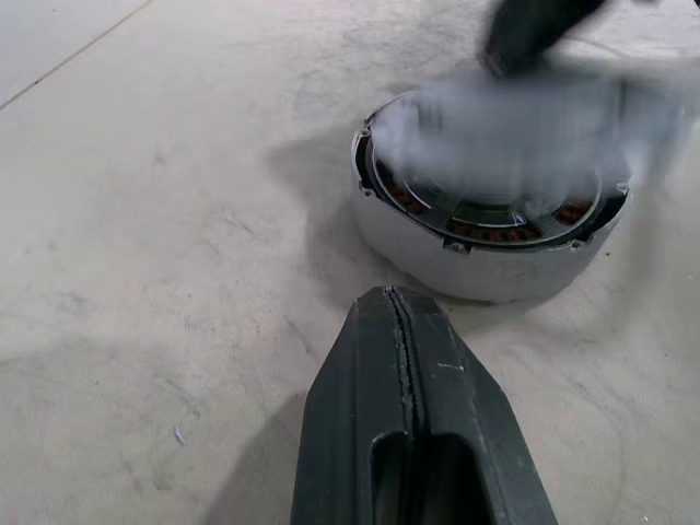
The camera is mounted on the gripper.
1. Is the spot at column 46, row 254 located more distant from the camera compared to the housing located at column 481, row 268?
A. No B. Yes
B.
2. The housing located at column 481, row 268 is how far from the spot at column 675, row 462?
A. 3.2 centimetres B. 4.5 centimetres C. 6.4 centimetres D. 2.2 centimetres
C.
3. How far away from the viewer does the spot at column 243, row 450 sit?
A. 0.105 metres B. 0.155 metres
A.
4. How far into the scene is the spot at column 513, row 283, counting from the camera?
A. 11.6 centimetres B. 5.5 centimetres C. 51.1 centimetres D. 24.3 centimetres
A.
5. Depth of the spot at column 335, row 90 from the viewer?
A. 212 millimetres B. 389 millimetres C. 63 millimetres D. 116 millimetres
A.
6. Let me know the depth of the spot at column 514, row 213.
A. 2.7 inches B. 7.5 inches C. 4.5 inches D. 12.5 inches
C.
